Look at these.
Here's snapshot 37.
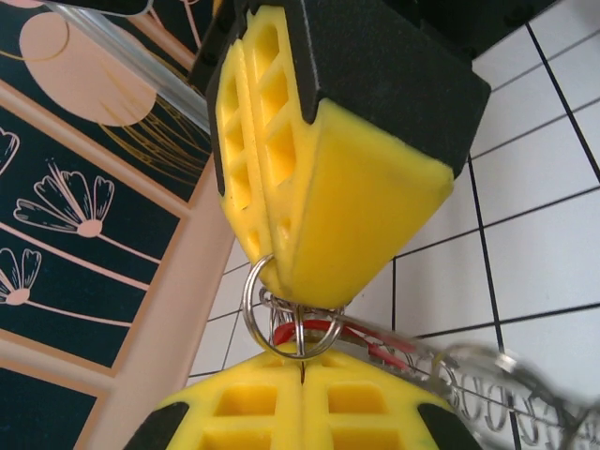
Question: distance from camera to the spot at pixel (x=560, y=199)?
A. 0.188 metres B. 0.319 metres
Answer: B

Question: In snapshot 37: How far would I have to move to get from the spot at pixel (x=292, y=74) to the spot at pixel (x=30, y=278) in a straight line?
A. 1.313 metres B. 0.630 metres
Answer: B

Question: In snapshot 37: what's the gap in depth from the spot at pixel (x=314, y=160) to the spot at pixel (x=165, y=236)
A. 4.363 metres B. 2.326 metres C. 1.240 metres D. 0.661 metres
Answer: D

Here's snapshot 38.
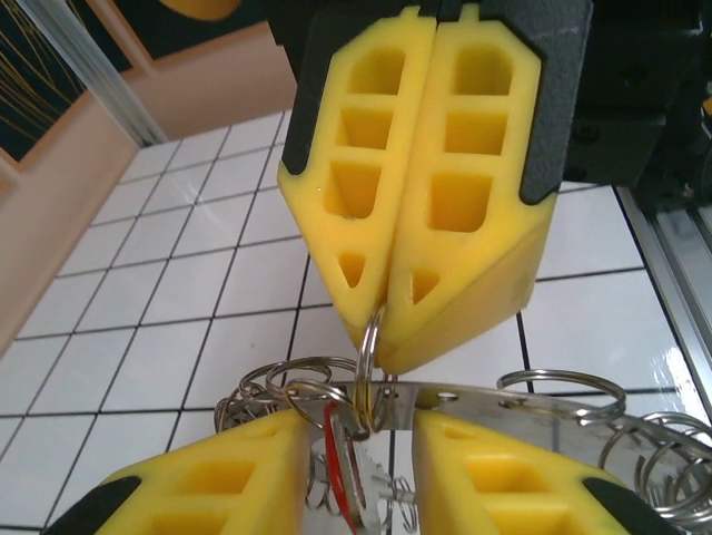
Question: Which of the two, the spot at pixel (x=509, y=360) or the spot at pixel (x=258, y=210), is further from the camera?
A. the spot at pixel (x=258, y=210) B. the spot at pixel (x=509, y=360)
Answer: A

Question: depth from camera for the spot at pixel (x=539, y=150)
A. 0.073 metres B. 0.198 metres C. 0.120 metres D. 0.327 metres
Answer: A

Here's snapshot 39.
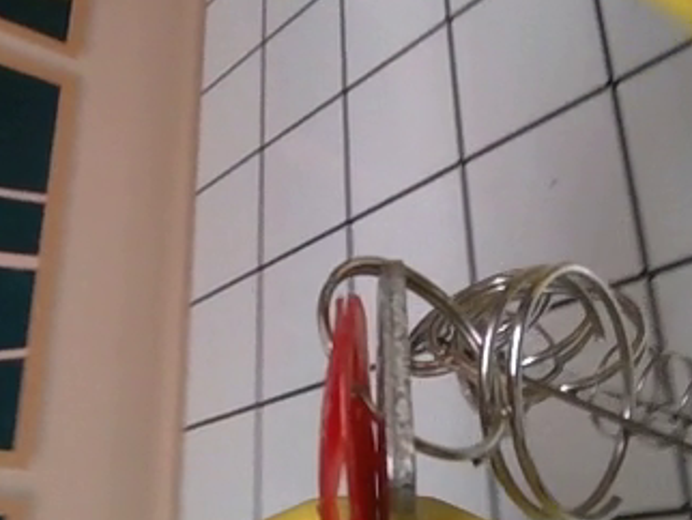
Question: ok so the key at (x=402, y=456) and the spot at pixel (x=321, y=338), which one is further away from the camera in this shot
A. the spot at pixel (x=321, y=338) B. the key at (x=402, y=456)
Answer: A

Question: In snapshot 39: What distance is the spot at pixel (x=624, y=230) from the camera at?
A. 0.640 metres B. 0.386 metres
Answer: B

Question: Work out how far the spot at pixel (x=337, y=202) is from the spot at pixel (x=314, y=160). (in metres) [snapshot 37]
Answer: 0.009 metres

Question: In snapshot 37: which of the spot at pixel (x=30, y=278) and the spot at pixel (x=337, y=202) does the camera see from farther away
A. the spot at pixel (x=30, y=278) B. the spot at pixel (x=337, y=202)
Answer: A

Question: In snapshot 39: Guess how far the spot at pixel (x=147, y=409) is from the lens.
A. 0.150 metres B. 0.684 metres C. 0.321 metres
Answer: B

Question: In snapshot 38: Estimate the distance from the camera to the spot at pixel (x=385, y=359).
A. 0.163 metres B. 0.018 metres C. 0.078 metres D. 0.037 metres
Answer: C

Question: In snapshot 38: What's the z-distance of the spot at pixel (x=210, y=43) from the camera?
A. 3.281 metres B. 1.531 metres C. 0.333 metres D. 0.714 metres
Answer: D

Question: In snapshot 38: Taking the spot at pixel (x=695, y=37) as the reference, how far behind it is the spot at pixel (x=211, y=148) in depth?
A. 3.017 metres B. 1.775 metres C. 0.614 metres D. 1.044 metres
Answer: C

